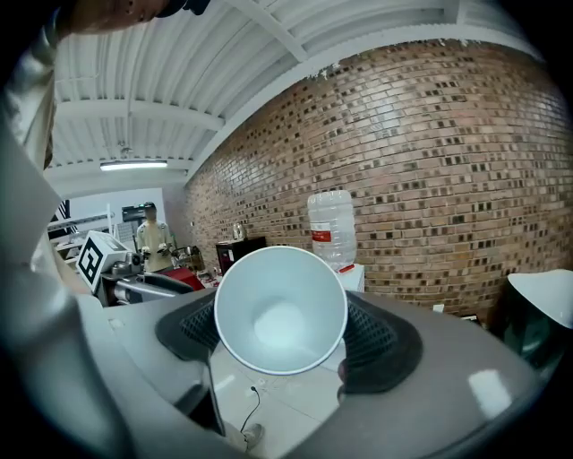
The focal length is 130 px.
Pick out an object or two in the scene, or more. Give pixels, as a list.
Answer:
- person (155, 238)

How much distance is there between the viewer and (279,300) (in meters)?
0.098

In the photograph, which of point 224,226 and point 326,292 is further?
point 224,226

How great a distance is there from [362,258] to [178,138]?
319.7 cm

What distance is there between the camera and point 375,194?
31.14 inches

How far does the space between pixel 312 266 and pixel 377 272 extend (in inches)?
41.92

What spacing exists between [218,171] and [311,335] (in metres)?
2.244

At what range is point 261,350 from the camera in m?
0.070

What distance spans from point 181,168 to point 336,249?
3522mm

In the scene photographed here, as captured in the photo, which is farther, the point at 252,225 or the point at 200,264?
the point at 200,264

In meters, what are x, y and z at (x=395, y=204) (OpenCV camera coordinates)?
(0.723, -0.138, 0.725)

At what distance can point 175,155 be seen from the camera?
227.1 cm

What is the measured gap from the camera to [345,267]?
2.214ft

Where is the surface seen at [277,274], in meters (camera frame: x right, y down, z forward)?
(-0.004, 0.035, 0.096)

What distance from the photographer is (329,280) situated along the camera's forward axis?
0.080 meters

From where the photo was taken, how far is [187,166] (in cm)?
263.6

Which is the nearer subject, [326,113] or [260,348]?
[260,348]

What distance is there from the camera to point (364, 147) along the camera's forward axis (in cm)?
76.6
